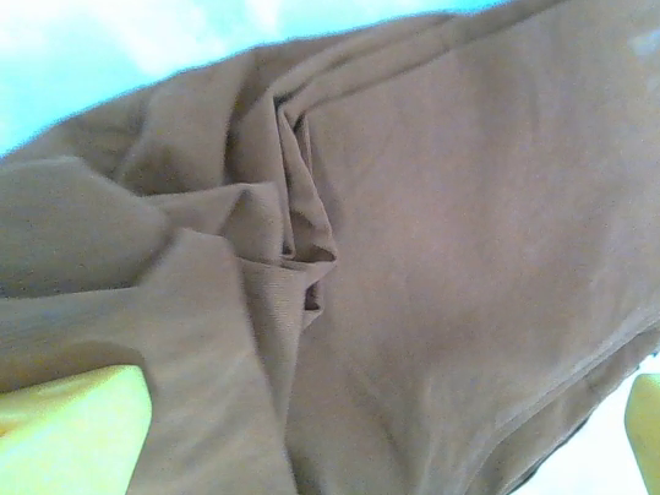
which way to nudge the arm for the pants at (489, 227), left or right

right

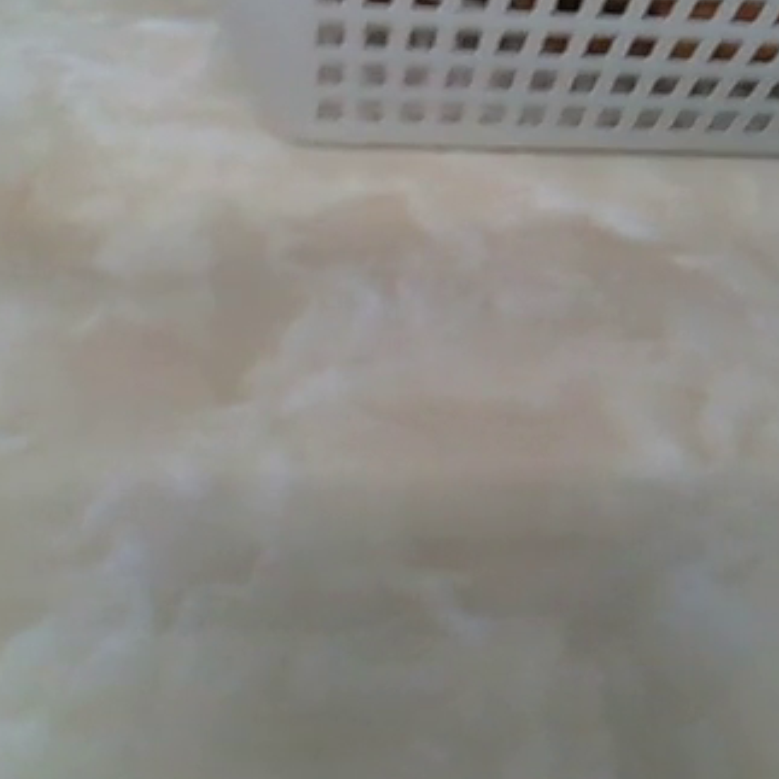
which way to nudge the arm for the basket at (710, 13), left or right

right

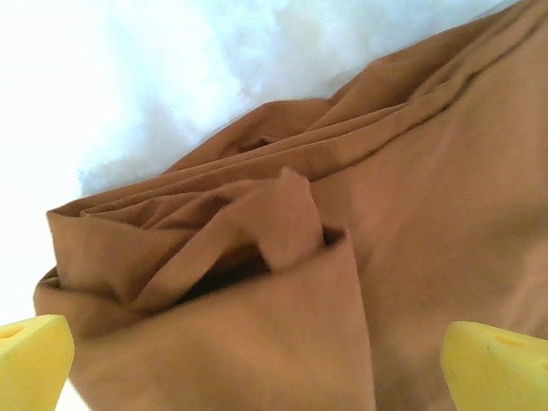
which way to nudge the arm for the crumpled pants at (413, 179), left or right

right

